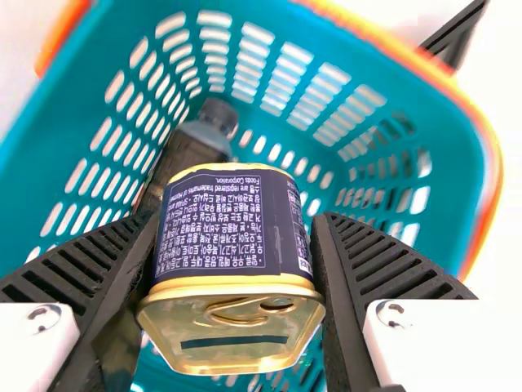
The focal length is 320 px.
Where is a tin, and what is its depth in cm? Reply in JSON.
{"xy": [232, 305], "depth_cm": 9.0}
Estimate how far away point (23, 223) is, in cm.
18.9
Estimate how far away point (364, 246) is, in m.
0.098
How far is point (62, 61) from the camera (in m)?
0.164
